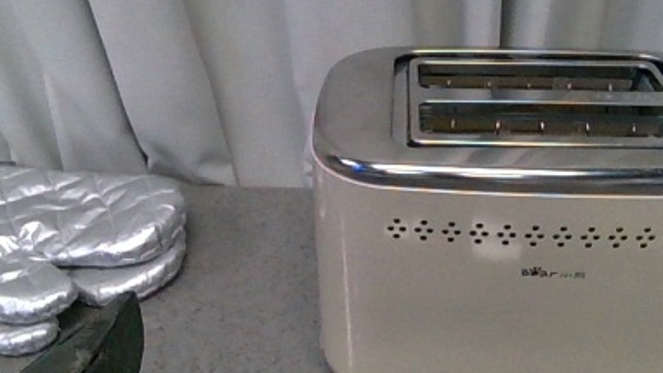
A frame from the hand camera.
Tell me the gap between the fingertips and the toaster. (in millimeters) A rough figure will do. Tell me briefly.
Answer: roughly 243mm
